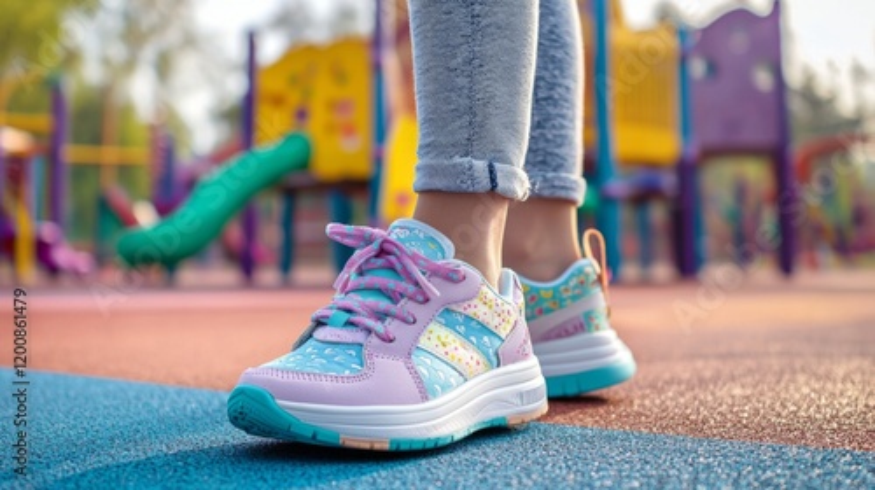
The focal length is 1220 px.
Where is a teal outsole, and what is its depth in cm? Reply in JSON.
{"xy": [291, 427], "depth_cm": 70.2}
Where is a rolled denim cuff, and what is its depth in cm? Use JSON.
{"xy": [471, 177], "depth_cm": 77.7}
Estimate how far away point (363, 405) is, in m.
0.721
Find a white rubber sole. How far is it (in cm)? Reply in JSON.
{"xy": [438, 413], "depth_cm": 74.0}
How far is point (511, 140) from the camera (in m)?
0.799
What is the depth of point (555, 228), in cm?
96.3
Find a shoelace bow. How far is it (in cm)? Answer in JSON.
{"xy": [391, 287], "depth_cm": 77.0}
